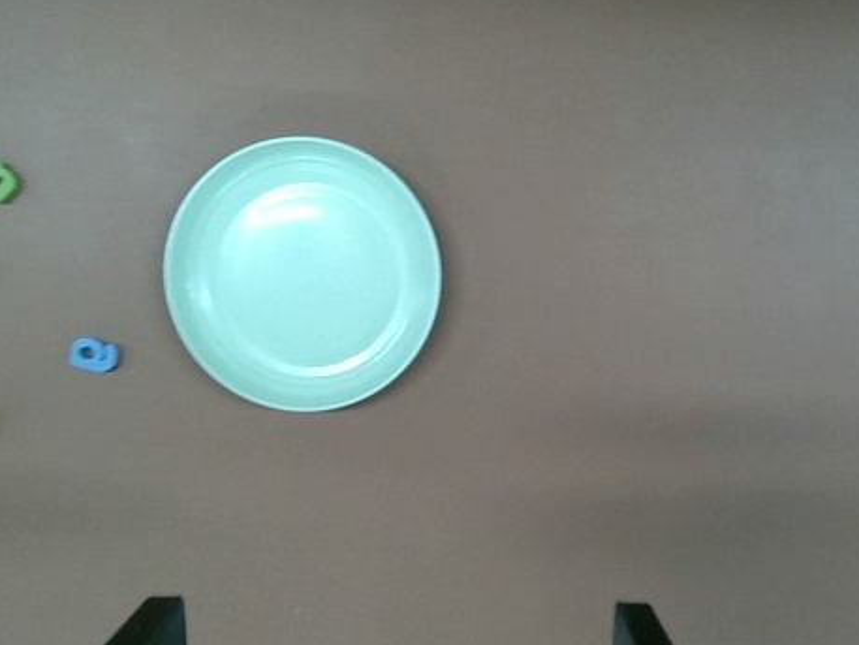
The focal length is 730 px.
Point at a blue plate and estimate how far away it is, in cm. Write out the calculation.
Pixel: (301, 247)
Edges: (164, 274), (440, 274)
Size in pixels = 440 − 164 = 276 px
True size ≈ 20.0 cm
Depth = focal length × true size ÷ size in pixels = 730 × 20.0 ÷ 276 = 52.9 cm
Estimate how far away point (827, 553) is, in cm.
59.8
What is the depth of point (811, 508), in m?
0.59
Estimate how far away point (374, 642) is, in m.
0.59
